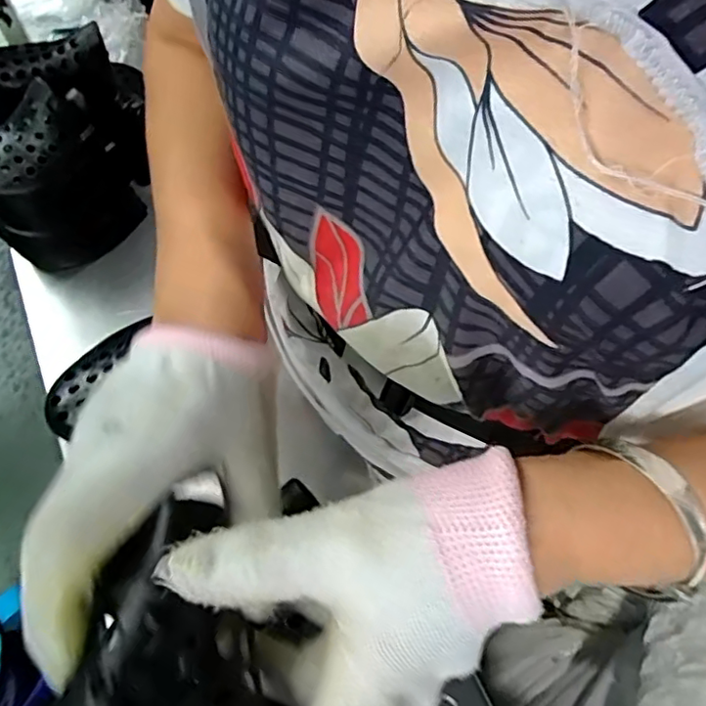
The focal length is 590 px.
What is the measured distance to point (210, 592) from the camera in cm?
18.7

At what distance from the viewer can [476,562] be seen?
18.5cm

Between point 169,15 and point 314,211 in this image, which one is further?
point 169,15

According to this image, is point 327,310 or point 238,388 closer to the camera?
point 238,388

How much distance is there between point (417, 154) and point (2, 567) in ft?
1.628

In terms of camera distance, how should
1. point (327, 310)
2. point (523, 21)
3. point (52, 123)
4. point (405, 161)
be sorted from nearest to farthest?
point (523, 21) < point (405, 161) < point (327, 310) < point (52, 123)

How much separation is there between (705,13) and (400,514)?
0.497ft

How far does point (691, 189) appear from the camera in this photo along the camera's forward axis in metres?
0.131

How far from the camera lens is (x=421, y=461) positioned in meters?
0.362

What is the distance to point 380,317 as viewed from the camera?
25.3 cm

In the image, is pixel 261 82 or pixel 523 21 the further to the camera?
pixel 261 82

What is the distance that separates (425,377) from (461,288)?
3.56 inches

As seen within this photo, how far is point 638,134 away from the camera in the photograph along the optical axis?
136mm

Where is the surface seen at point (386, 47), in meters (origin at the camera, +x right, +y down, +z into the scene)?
(0.010, -0.090, 0.165)

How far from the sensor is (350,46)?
0.567 ft

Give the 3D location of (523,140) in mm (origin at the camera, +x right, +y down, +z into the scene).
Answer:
(46, -58, 157)

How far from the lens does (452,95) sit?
167mm

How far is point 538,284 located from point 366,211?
85 millimetres

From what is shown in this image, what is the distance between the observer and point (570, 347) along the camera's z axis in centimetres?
18.1

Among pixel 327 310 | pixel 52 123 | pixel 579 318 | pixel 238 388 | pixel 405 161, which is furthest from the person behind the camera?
pixel 52 123

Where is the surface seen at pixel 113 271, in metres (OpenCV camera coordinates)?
(-0.249, -0.086, 0.589)

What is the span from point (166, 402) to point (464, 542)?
0.114 metres
